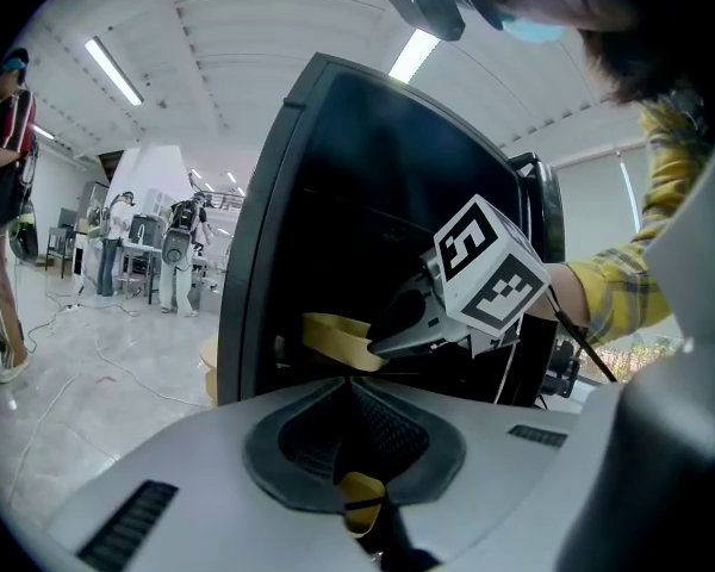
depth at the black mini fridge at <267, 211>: 118 millimeters
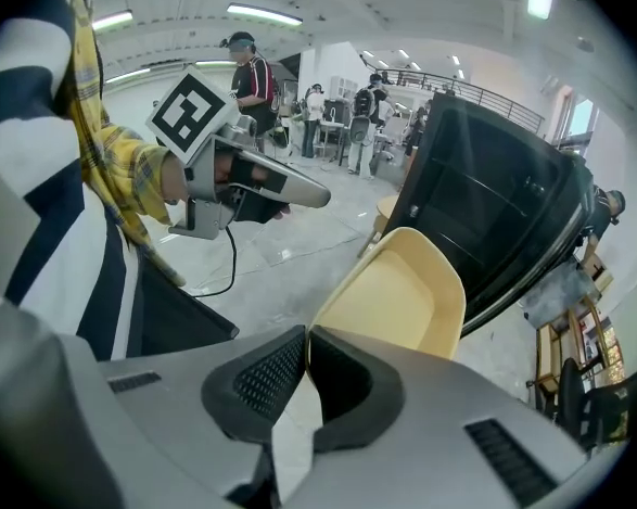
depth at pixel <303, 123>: 2982 millimeters
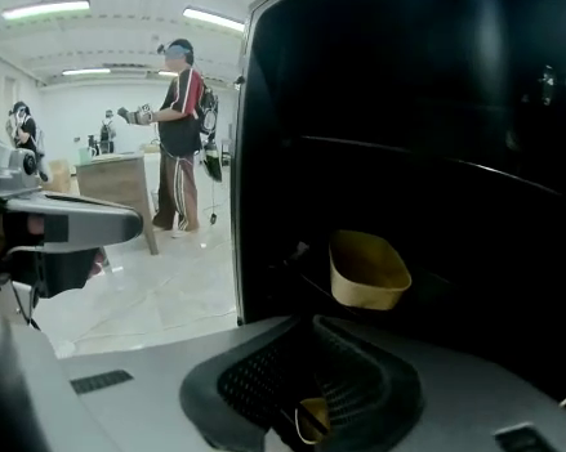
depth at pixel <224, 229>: 1990 millimeters
